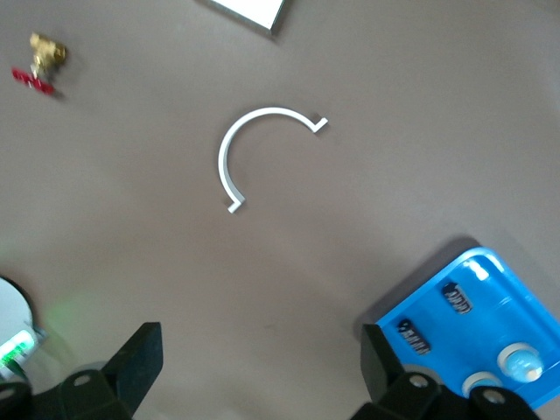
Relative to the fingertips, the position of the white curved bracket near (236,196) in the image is higher.
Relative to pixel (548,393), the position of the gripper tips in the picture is higher.
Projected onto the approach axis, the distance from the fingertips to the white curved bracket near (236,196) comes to 36.7 cm.
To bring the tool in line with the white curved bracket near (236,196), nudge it left.
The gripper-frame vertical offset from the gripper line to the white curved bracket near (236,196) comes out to 5.7 cm up.
